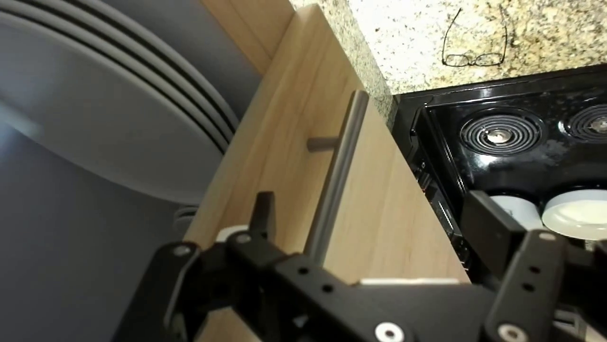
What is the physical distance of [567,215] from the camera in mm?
1215

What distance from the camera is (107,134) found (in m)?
0.264

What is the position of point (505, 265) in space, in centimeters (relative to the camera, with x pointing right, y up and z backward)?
(7.4, -3.5, -12.9)

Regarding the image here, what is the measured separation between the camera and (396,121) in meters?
1.083

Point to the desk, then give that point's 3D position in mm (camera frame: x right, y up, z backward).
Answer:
[379, 43], at (191, 333, -905)

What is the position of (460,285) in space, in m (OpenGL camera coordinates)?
(0.043, -0.032, -0.098)

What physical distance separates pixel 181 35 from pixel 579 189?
1.372 m

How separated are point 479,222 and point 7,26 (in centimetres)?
24.6

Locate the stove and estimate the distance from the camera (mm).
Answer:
(502, 171), 1201 mm

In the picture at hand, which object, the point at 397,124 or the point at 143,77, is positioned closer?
the point at 143,77

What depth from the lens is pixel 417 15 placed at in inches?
31.81

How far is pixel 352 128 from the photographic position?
206 mm

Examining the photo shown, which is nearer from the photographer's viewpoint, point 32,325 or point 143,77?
point 143,77

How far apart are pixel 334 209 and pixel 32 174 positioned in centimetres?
32.6

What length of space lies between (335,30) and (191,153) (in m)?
0.639

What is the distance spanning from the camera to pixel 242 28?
0.205m

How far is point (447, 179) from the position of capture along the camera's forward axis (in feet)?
4.008

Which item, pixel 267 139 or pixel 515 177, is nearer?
pixel 267 139

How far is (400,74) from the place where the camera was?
1.013 m
